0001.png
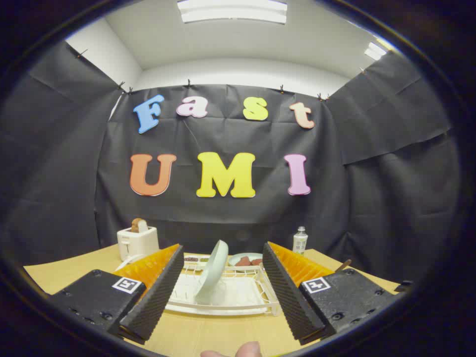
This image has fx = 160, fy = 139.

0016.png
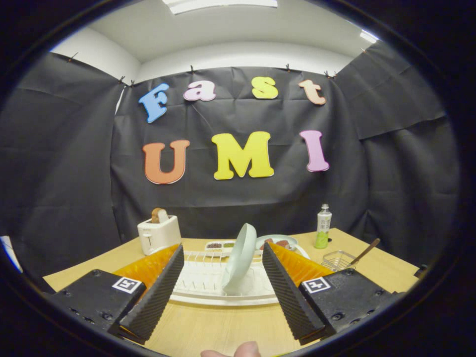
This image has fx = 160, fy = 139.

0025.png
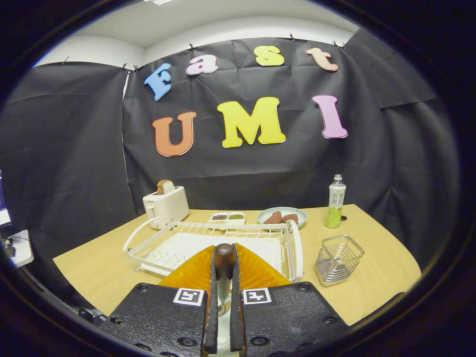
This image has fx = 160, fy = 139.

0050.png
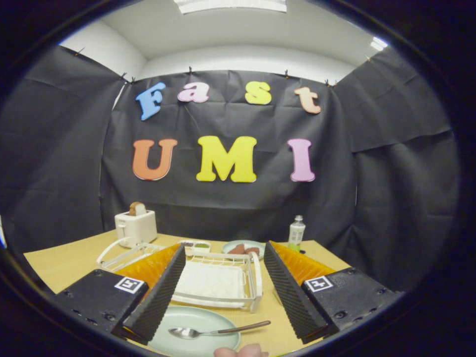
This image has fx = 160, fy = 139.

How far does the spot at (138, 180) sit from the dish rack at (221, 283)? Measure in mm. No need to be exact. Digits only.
846
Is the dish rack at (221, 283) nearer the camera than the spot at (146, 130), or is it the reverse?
dish rack at (221, 283)
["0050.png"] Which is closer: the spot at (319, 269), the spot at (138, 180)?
spot at (319, 269)
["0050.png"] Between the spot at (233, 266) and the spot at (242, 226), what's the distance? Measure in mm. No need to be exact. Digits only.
421
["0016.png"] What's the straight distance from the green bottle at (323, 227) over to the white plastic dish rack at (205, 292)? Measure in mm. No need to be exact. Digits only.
503
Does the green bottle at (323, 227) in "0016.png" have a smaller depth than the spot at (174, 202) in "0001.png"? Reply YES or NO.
YES
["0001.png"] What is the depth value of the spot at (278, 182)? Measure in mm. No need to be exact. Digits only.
973
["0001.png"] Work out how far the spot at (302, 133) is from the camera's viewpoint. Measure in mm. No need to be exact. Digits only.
1072
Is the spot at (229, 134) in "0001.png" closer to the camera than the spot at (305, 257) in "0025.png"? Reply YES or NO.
NO
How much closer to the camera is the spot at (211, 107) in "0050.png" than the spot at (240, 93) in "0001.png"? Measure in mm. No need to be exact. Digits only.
146
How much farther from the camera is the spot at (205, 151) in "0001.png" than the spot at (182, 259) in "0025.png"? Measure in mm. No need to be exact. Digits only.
603
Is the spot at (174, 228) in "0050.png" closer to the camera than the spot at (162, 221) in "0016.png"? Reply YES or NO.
NO
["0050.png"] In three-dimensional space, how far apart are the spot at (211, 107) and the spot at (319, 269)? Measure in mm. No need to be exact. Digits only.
1095
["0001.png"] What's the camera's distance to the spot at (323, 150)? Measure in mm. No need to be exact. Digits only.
1036
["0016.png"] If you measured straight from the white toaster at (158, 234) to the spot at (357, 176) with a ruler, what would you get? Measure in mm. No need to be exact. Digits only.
1197
